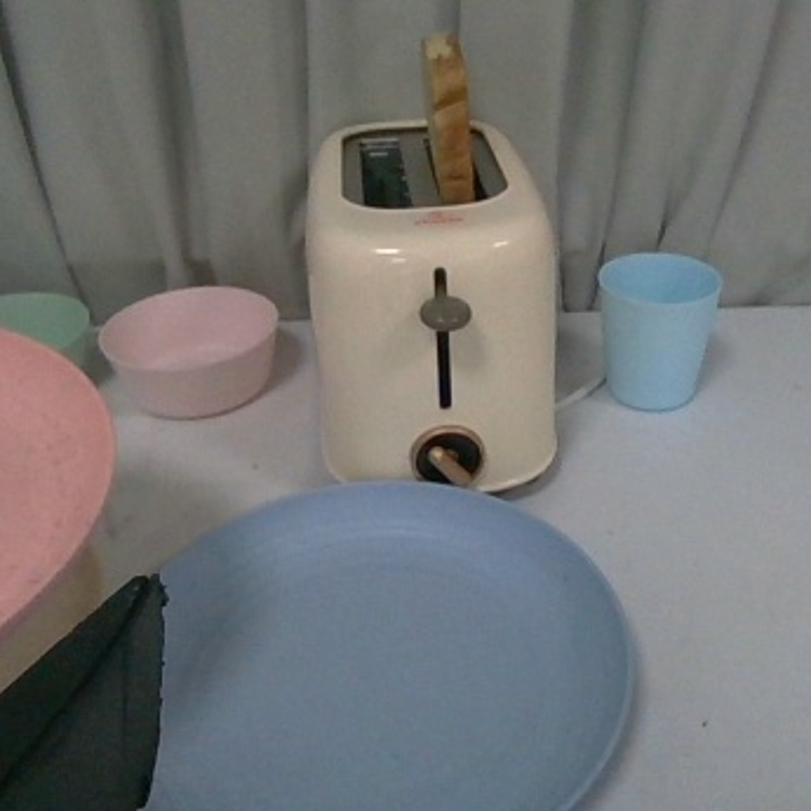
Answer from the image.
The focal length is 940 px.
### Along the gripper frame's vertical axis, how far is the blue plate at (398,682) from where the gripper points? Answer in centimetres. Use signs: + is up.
-26.0

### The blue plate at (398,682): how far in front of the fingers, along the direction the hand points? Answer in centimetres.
21.6

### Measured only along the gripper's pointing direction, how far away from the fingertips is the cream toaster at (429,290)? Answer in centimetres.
33.4

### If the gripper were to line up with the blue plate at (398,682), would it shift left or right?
left

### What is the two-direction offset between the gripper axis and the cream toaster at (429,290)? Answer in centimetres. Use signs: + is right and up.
(-1.1, -12.2)

